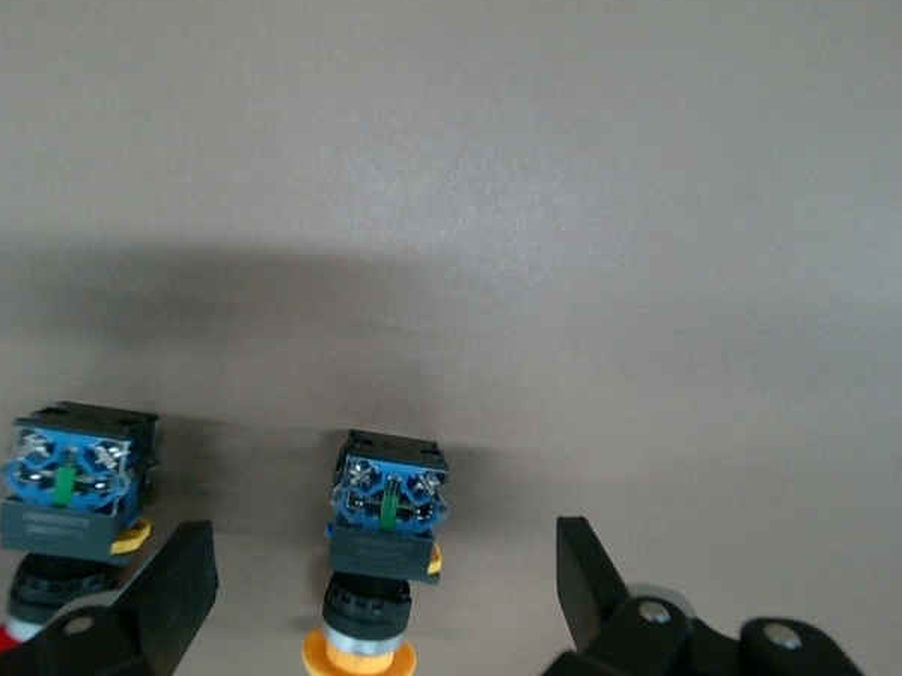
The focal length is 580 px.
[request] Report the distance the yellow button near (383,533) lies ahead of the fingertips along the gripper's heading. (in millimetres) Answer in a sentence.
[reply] Depth-wise, along the approach, the yellow button near (383,533) lies in front of the fingers by 18 mm.
